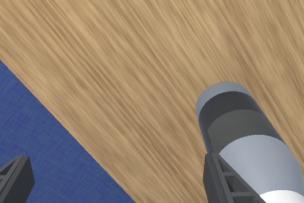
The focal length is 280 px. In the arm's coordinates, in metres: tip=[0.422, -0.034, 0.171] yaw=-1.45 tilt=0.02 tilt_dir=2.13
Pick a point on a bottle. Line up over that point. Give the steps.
Bottle: pixel (258, 156)
Going straight down, the gripper lands at: (133, 68)
Offset right in the image ≈ 0.062 m
Offset up in the image ≈ -0.013 m
Image right, in the arm's axes = (cos(yaw), sin(yaw)) = (cos(-1.45), sin(-1.45)) = (0.121, -0.993)
Image up, in the arm's axes = (-sin(yaw), cos(yaw)) = (0.993, 0.121)
Move = offset right × image right + offset up × image up = 0.062 × (0.121, -0.993) + (-0.013) × (0.993, 0.121) = (-0.005, -0.063) m
Target = tip + move = (0.422, -0.034) + (-0.005, -0.063) = (0.417, -0.097) m
Distance to move = √((-0.005)² + (-0.063)²) = 0.063 m
Lined up to begin with (within 0.02 m)? 0.063 ≥ 0.02, so no
